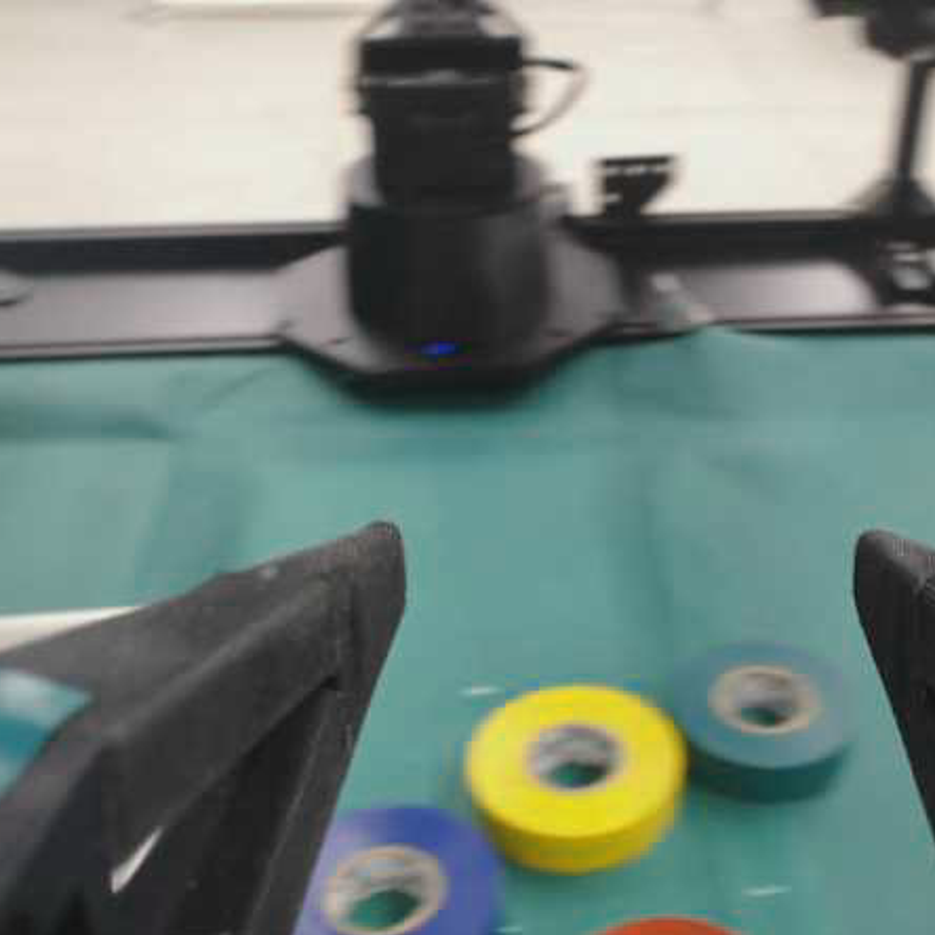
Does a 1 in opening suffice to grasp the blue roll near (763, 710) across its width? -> Nope
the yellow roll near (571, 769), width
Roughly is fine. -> Roughly 3 in
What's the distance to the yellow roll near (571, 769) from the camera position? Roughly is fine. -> Roughly 20 in
